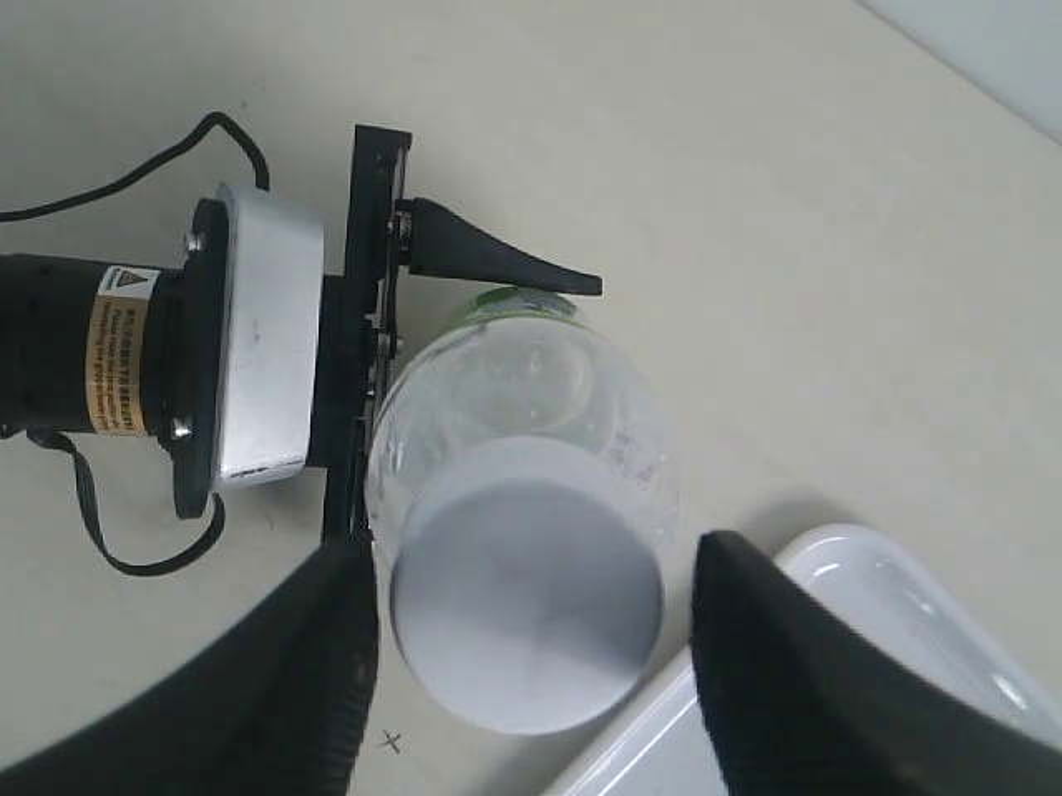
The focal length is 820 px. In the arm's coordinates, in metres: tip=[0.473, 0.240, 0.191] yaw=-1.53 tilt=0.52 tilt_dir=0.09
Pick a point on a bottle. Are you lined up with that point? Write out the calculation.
Bottle: pixel (521, 485)
Going straight down, the gripper lands at: (539, 595)
Error right in the picture ~ -0.002 m
Error up in the picture ~ 0.015 m
Picture right, in the arm's axes = (cos(yaw), sin(yaw)) = (cos(-1.53), sin(-1.53)) = (0.041, -0.999)
Picture up, in the arm's axes = (-sin(yaw), cos(yaw)) = (0.999, 0.041)
Move = error right * picture right + error up * picture up = -0.002 * (0.041, -0.999) + 0.015 * (0.999, 0.041) = (0.015, 0.003) m
Goal = tip + move = (0.473, 0.240) + (0.015, 0.003) = (0.488, 0.243) m
Length of the move = sqrt(0.015**2 + 0.003**2) = 0.015 m
Lined up (within 0.02 m)? 0.015 < 0.02, so yes
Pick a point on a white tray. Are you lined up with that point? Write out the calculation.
White tray: pixel (654, 750)
Going straight down, the gripper lands at: (539, 595)
Error right in the picture ~ 0.046 m
Error up in the picture ~ -0.077 m
Picture right, in the arm's axes = (cos(yaw), sin(yaw)) = (cos(-1.53), sin(-1.53)) = (0.041, -0.999)
Picture up, in the arm's axes = (-sin(yaw), cos(yaw)) = (0.999, 0.041)
Move = error right * picture right + error up * picture up = 0.046 * (0.041, -0.999) + (-0.077) * (0.999, 0.041) = (-0.075, -0.049) m
Goal = tip + move = (0.473, 0.240) + (-0.075, -0.049) = (0.398, 0.191) m
Length of the move = sqrt((-0.075)**2 + (-0.049)**2) = 0.090 m
Lined up (within 0.02 m)? 0.090 >= 0.02, so no
